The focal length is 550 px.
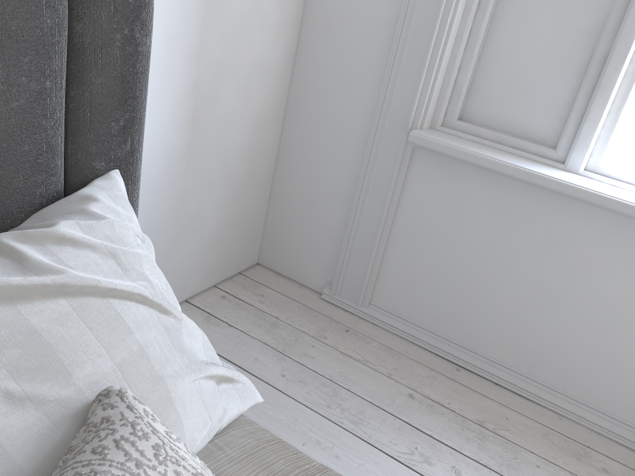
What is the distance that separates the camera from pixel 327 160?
2252 mm

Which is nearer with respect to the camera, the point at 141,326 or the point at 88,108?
the point at 141,326

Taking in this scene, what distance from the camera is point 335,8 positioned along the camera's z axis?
6.76 feet

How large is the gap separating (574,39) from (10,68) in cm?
174

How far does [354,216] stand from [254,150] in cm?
48

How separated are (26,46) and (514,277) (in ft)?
5.66

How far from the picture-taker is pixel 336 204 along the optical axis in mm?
2284

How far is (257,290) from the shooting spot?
235 centimetres

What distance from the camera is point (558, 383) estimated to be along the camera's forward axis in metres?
2.01

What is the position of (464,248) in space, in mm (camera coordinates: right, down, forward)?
(548, 45, 2057)

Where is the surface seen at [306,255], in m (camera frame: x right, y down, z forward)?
(-0.05, 0.09, 2.43)

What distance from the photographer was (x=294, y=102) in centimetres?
225

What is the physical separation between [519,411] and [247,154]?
1.40 metres

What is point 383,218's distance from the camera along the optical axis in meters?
2.17

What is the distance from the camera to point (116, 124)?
2.92 ft

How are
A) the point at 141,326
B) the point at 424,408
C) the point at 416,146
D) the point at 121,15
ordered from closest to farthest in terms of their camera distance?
1. the point at 141,326
2. the point at 121,15
3. the point at 424,408
4. the point at 416,146

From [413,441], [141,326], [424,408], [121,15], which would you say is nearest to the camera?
[141,326]

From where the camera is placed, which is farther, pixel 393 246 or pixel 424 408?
pixel 393 246

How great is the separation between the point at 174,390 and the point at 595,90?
1.64 metres

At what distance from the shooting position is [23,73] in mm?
724

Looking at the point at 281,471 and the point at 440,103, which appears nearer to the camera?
the point at 281,471

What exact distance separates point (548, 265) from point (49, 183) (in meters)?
1.64

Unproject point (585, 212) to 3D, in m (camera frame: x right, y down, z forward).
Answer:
(0.89, -0.08, 1.82)
